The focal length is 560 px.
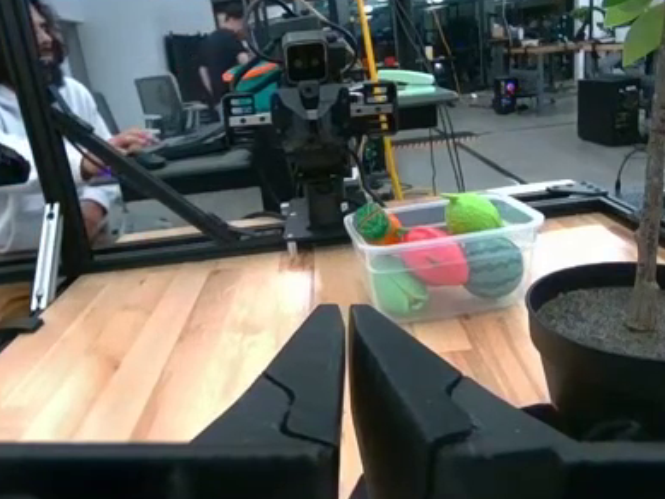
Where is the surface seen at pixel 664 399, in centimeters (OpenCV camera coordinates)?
(15.7, 7.1, 27.5)

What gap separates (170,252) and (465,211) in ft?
1.374

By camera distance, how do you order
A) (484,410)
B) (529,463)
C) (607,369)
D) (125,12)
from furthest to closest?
(125,12) → (607,369) → (484,410) → (529,463)

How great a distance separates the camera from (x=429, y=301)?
51.8cm

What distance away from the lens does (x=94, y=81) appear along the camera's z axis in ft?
14.650

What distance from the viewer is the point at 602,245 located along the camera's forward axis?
0.649 meters

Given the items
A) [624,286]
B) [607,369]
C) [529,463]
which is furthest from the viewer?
[624,286]

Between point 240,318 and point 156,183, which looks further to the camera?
point 156,183

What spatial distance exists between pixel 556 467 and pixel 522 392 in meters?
0.404

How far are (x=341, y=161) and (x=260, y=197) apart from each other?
1.399 ft

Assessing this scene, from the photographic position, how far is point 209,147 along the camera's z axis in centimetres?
123.3

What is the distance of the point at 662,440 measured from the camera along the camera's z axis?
28.7cm

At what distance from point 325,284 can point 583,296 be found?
1.071ft

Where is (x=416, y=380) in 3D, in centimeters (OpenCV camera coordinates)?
(1.1, 1.7, 7.5)

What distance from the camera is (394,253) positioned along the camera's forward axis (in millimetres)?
497

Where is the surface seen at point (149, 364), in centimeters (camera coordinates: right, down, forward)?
(-17.0, 10.7, 50.8)

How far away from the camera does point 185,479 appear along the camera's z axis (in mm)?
35

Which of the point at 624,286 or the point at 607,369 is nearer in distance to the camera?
the point at 607,369

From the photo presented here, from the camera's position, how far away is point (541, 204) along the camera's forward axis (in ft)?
2.528

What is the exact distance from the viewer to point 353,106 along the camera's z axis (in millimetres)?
593

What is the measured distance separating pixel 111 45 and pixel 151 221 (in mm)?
4099

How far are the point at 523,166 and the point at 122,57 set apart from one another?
10.823ft

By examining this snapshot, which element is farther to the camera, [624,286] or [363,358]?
[624,286]
